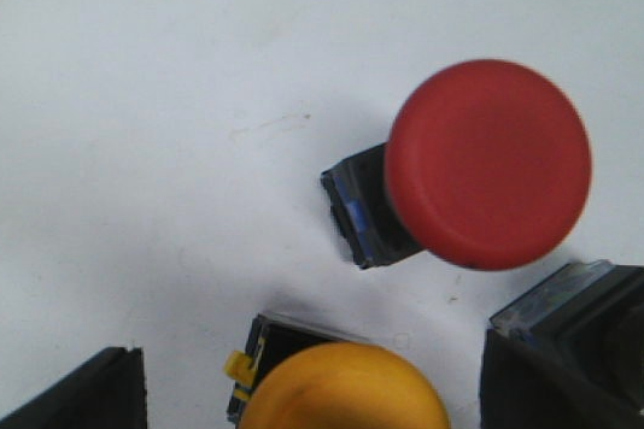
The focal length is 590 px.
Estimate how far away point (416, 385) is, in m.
0.105
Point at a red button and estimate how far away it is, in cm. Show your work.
Pixel: (489, 147)
Edges: (488, 60), (488, 269)
Size in pixels = 269 - 60 = 209 px
Actual size ≈ 3.9 cm
Distance = focal length · actual size / size in pixels = 590 · 3.9 / 209 = 11.0 cm
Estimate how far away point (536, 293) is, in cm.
18.4
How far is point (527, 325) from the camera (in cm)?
16.6
